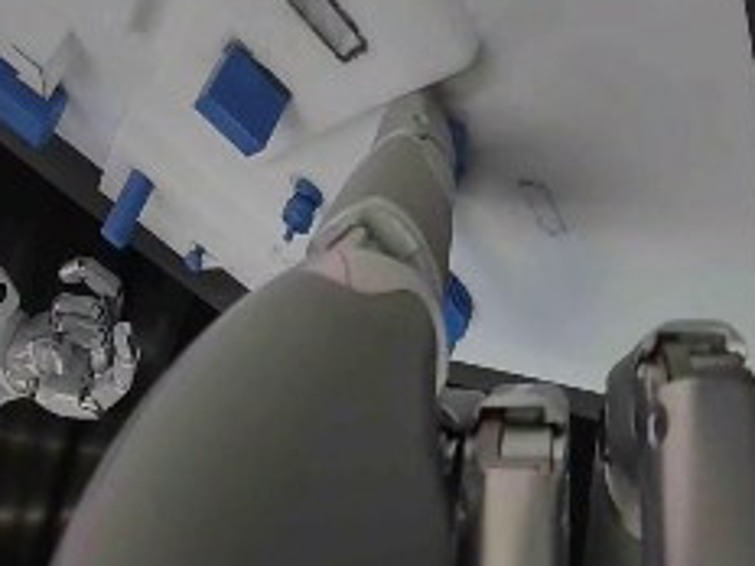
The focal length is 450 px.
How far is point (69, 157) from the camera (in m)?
0.315
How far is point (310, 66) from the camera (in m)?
0.114
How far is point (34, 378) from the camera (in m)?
0.336
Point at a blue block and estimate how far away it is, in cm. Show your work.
Pixel: (242, 99)
Edges: (213, 72), (271, 129)
Apparent size = sqrt((271 - 213)^2 + (129 - 72)^2) = 81 px
True size ≈ 2.2 cm
Distance from the camera = focal length * true size / apparent size = 450 * 2.2 / 81 = 12.2 cm
